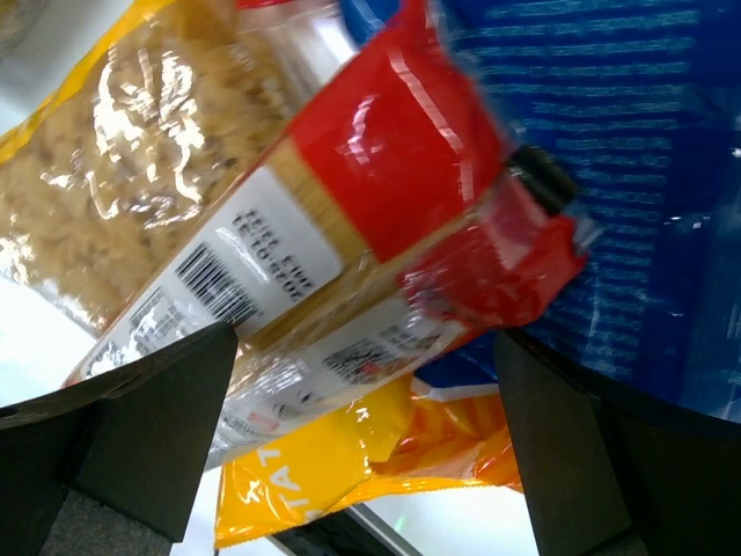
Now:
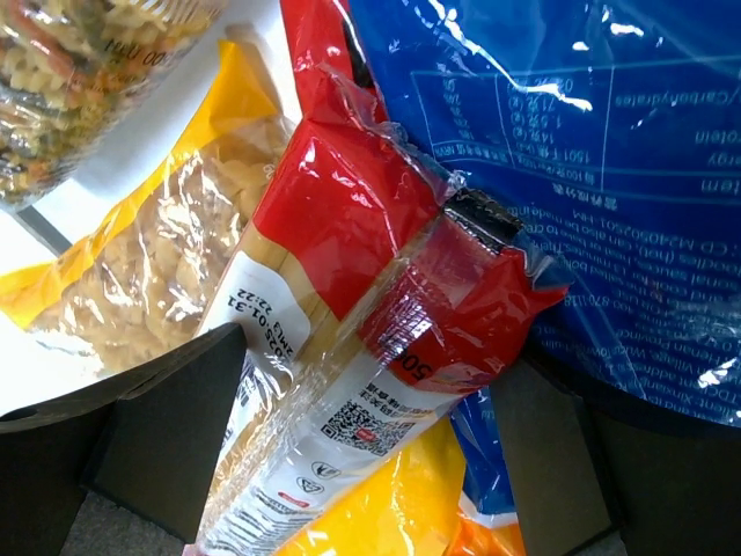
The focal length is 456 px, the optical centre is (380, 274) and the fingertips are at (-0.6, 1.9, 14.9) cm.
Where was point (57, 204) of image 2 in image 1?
out of view
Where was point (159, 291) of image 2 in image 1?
[105, 174]
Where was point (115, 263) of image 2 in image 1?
[56, 140]
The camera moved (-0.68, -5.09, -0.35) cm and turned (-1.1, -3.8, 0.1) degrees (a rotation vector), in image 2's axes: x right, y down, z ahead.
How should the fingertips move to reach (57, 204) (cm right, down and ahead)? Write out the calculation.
Same point in image 1: out of view, so can't triangulate
Estimated depth ≈ 26.6 cm
Right of the camera ≈ -19.2 cm
Down from the camera ≈ -4.2 cm
From the fingertips = (right, down, depth) − fingertips = (-19.2, -4.2, 26.6) − (-0.6, 1.9, 14.9) = (-18.6, -6.1, 11.7) cm
Between the fingers? no
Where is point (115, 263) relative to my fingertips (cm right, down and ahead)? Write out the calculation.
Same point in image 1: (56, 140)
Lens distortion: small
With the camera's turn undone = (56, 140) rotated by (1.1, 3.8, -0.1) degrees = (98, 137)
Parallax in y = 137 − 263 = -126 px
Pixels from centre = 137 − 274 = -137 px
Depth = (focal length × move down − pixels from centre × move ahead) ÷ parallax = (456 × (-5.09) − (-137) × (-0.35)) ÷ (-126) = (-2321.04 − 47.95) ÷ (-126) = -2368.99 ÷ (-126) = 18.8 cm
Right of the camera ≈ -11.1 cm
Down from the camera ≈ -0.5 cm
From the fingertips = (right, down, depth) − fingertips = (-11.1, -0.5, 18.8) − (-0.6, 1.9, 14.9) = (-10.5, -2.4, 3.9) cm
Between the fingers? no
